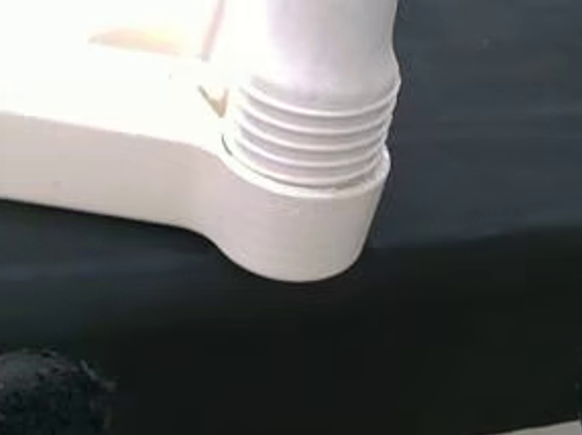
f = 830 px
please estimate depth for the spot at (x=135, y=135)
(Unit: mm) approximately 252 millimeters
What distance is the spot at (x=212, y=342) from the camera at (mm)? approximately 268 millimeters
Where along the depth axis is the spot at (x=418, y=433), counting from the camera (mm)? approximately 324 millimeters
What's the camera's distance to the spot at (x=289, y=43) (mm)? approximately 230 millimeters
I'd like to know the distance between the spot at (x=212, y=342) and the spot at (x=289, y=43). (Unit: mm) approximately 99 millimeters
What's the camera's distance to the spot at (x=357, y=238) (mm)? approximately 265 millimeters
